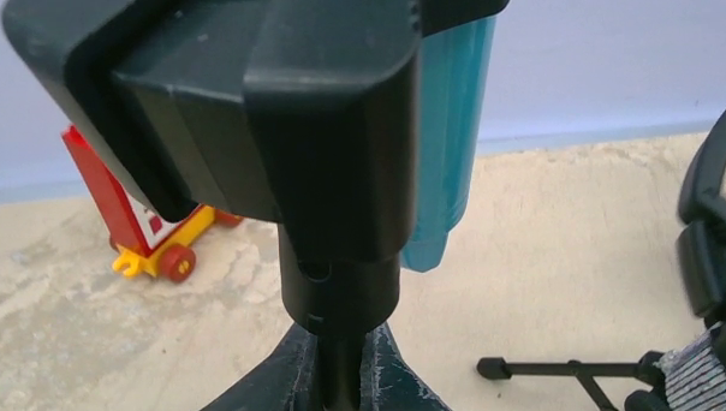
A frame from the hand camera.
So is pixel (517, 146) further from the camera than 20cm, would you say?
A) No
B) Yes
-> B) Yes
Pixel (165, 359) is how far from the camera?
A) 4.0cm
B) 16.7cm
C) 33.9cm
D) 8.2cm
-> C) 33.9cm
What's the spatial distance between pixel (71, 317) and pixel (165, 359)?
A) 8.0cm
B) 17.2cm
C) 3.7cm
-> A) 8.0cm
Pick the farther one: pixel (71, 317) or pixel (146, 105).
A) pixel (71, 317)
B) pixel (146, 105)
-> A) pixel (71, 317)
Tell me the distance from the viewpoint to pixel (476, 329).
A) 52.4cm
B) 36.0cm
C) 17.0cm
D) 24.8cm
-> B) 36.0cm
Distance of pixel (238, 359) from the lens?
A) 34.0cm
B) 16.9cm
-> A) 34.0cm
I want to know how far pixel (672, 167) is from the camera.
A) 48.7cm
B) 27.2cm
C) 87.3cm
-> A) 48.7cm
